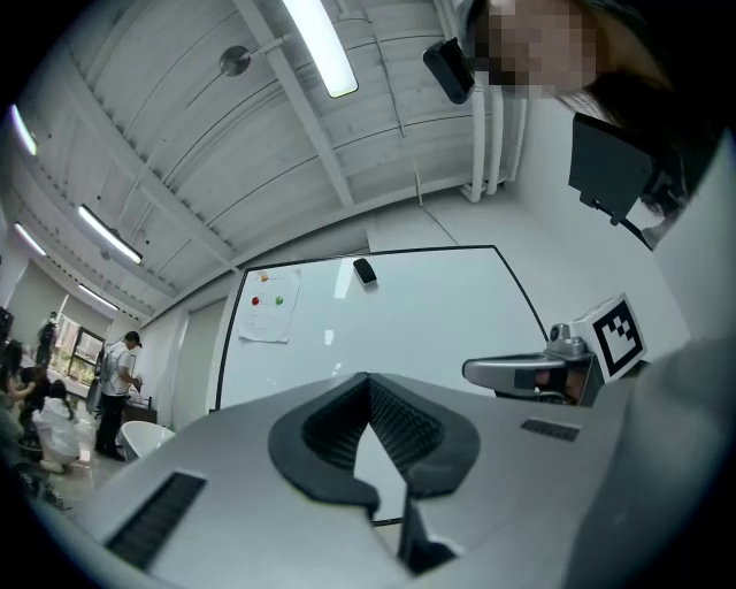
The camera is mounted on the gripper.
Operator: Check whether the distance from the camera to point (x=367, y=358) exceeds 90 cm.
A) Yes B) No
Robot: B
Operator: Compute the norm of the vector from point (x=239, y=209) to point (x=315, y=280).
A) 168.5 cm B) 298.6 cm
Robot: A
Operator: Depth to point (x=224, y=406), please.
A) 39.8 cm B) 128.4 cm C) 71.5 cm D) 230.5 cm
Robot: A
Operator: Out of point (x=434, y=320) and point (x=430, y=229), which is closer in?
A) point (x=430, y=229) B) point (x=434, y=320)
Robot: B
Operator: What's the camera depth reading for point (x=239, y=209)?
A) 287.7 cm B) 80.9 cm C) 152.6 cm
Robot: C
Operator: Point (x=515, y=231) is how far from the camera?
A) 206.9 cm B) 113.8 cm
Robot: B
